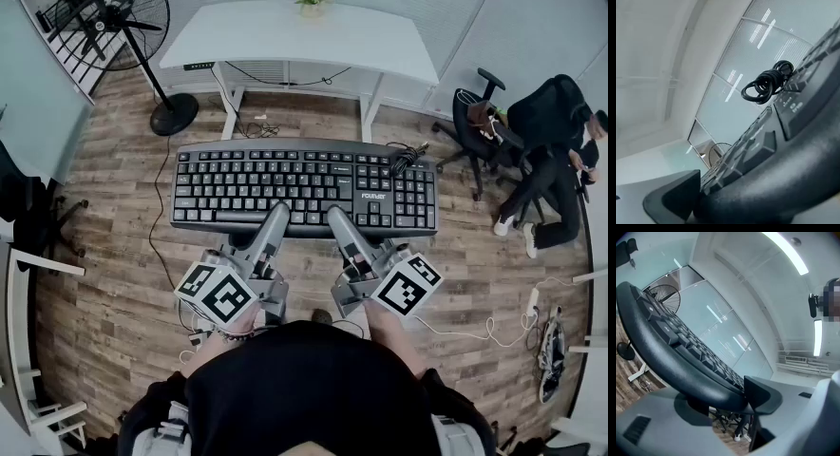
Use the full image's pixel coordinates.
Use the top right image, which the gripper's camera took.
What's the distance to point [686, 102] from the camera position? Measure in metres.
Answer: about 2.206 m
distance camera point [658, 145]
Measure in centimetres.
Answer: about 193.6 cm
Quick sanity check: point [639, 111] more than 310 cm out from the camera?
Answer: no
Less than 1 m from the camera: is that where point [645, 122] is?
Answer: no
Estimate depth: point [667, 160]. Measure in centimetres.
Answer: about 177.0 cm
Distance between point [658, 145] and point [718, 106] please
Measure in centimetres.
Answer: about 180.3 cm
